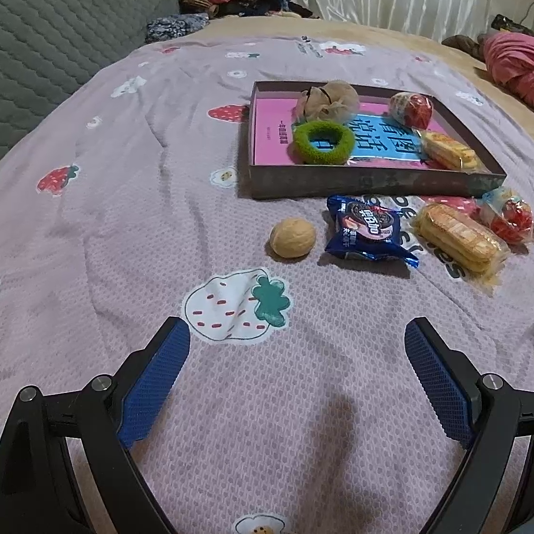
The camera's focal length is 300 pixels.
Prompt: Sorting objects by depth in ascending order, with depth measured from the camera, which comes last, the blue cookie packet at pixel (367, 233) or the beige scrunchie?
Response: the beige scrunchie

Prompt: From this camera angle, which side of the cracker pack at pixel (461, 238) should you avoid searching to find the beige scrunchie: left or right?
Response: right

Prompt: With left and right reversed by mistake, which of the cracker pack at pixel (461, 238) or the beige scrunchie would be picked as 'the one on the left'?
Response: the cracker pack

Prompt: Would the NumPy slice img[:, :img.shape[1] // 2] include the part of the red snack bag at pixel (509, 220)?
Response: no

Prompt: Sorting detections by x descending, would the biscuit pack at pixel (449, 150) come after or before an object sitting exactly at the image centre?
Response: before

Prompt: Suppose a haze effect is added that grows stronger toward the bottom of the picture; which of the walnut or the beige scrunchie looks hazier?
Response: the walnut

